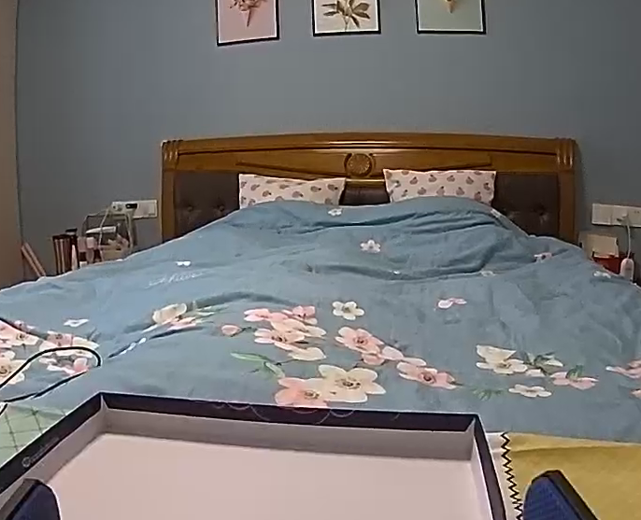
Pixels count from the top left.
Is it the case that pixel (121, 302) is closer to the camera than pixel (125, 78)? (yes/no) yes
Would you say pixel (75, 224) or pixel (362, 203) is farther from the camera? pixel (75, 224)
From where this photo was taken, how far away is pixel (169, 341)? 0.79 m
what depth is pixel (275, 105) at 2.50 m
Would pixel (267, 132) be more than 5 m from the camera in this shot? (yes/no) no
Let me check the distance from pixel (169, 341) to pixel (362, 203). 1.61 m
